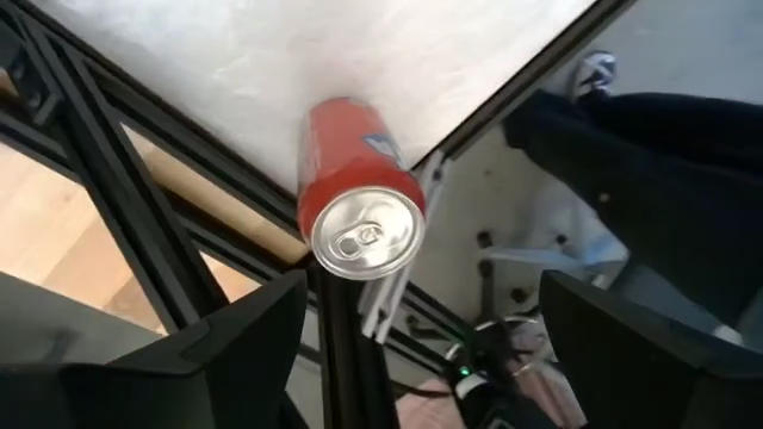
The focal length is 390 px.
In camera coordinates, the red can at x=354, y=191 has a depth of 182 millimeters.
For a straight-on approach to the red can at x=354, y=191, shift the end effector 25 millimeters to the left and 5 millimeters up.
